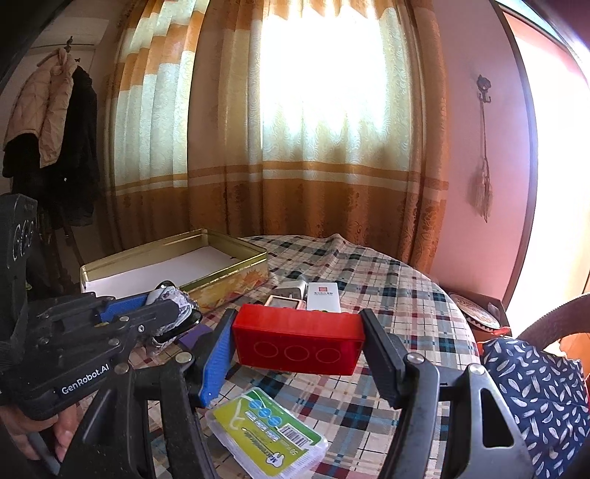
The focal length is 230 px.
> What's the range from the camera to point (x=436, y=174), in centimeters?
Around 53.8 centimeters.
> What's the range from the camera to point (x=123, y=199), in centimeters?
Around 108.9 centimeters.
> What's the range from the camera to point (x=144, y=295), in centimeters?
Around 14.7 centimeters.
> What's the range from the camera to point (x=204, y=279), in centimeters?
Around 25.7 centimeters.
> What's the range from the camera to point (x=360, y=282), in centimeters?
Around 35.7 centimeters.
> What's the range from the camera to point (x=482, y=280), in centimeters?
Around 71.1 centimeters.
